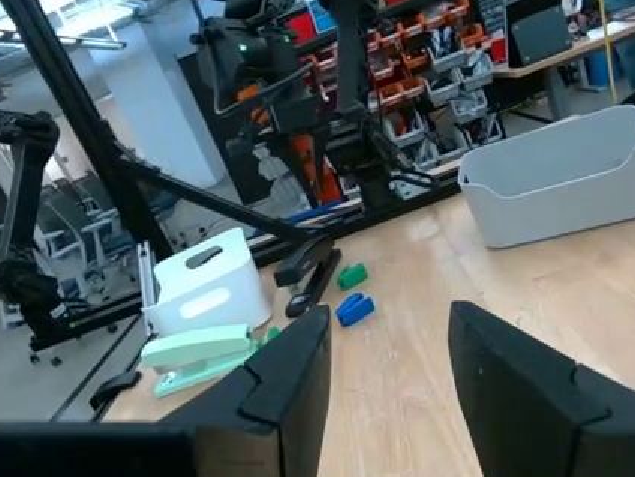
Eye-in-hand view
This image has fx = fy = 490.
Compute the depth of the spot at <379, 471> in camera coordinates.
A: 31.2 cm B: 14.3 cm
A

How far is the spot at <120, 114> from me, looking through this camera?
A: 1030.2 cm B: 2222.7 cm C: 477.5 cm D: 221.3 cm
C

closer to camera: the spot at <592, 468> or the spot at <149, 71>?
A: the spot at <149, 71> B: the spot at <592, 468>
B

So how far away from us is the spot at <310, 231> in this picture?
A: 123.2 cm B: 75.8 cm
B

